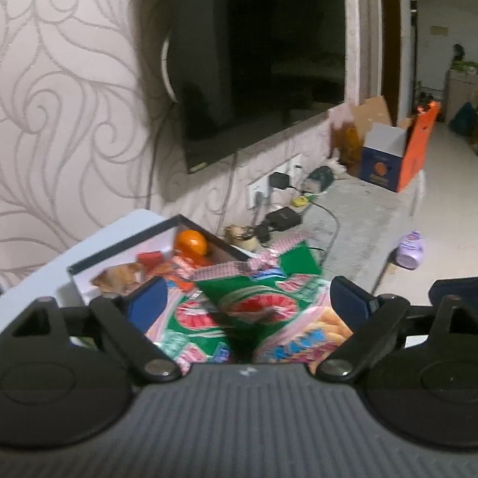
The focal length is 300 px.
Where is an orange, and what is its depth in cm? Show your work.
Position in the image: (189, 240)
Endpoints: (175, 238), (207, 245)
Apparent size = √((207 − 175)² + (245 − 238)²) = 33 px
Physical size ≈ 3.9 cm
Distance = focal length × physical size / apparent size = 300 × 3.9 / 33 = 35.5 cm
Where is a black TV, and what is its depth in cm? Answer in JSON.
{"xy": [256, 46], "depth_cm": 68.0}
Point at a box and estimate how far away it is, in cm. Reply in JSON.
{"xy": [392, 150], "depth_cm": 118.5}
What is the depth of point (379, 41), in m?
1.558
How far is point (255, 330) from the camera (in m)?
0.197
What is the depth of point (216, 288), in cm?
22.9
